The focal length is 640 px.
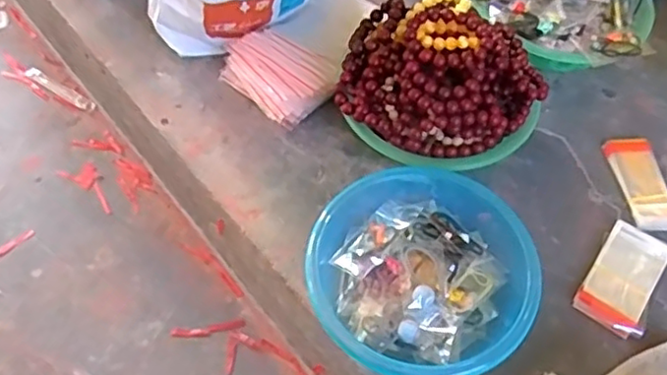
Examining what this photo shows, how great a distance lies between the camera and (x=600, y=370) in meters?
0.65

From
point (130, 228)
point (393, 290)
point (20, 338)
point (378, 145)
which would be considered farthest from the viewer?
point (130, 228)

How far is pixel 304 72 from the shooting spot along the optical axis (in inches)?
30.72

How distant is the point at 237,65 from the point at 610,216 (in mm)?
493

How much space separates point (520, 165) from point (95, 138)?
664 mm

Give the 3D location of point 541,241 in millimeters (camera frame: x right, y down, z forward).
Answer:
(238, 62, 725)

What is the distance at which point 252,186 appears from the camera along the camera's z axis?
76.8 centimetres

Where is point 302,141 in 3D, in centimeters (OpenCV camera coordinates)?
(-3.8, -5.8, 79.8)

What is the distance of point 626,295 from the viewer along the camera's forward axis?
2.236 ft

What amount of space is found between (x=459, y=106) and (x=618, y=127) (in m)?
0.28

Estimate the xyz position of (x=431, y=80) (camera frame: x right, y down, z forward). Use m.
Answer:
(0.106, -0.116, 0.687)

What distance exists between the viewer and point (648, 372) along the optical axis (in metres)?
0.64

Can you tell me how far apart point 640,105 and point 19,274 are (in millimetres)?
881

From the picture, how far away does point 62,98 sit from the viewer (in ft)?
3.53

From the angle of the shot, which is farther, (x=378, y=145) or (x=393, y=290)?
(x=378, y=145)

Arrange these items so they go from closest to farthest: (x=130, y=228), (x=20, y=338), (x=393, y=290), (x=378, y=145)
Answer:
(x=393, y=290) < (x=378, y=145) < (x=20, y=338) < (x=130, y=228)

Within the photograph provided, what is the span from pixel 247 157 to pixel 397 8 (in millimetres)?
256

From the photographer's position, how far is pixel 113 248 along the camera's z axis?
0.92 meters

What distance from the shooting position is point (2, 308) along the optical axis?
0.87 meters

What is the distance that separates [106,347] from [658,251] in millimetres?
688

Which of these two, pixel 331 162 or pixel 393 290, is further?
pixel 331 162

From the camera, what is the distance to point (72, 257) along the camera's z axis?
91.5 centimetres

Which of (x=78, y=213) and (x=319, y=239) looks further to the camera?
(x=78, y=213)
